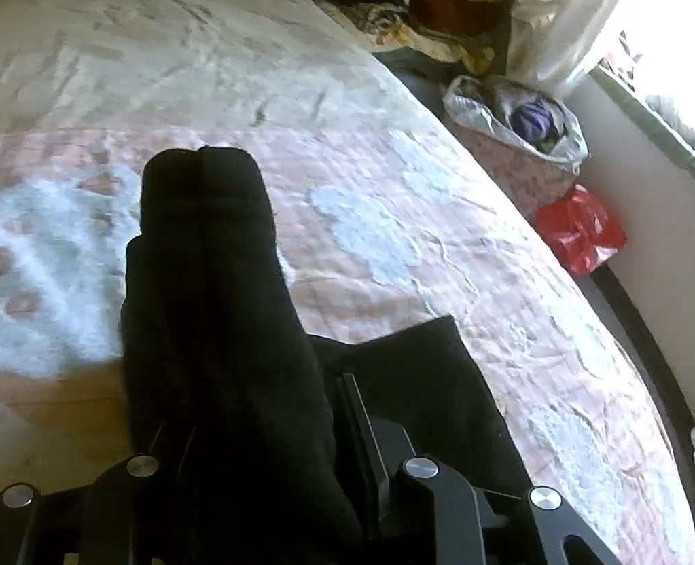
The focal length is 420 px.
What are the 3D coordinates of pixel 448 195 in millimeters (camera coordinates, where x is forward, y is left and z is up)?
(530, -133, 112)

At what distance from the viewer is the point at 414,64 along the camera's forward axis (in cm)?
140.4

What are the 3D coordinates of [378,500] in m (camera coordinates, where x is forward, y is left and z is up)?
(0.073, -0.007, -0.042)

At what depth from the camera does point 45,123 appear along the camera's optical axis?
14.60 inches

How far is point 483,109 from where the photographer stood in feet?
4.24

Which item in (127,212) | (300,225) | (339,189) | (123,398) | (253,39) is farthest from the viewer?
(253,39)

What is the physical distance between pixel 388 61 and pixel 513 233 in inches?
43.54

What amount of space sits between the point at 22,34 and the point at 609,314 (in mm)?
1991

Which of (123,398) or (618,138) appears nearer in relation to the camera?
(123,398)

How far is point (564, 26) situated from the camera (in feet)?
3.88

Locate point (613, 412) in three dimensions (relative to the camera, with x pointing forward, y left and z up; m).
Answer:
(0.385, -0.304, -0.140)

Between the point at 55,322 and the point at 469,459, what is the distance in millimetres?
300

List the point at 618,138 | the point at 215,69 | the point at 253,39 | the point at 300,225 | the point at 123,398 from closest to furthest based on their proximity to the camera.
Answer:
1. the point at 123,398
2. the point at 300,225
3. the point at 215,69
4. the point at 253,39
5. the point at 618,138

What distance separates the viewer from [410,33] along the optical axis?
131.5 cm

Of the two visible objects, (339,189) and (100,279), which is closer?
(100,279)

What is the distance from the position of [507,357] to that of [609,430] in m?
0.15

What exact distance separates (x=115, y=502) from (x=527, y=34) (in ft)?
6.12

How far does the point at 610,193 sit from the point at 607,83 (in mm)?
454

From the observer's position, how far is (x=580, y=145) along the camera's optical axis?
4.157ft

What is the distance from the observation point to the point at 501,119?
4.266 ft

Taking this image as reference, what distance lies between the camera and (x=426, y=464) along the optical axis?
81mm

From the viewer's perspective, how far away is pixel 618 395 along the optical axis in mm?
407

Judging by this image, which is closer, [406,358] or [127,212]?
[406,358]
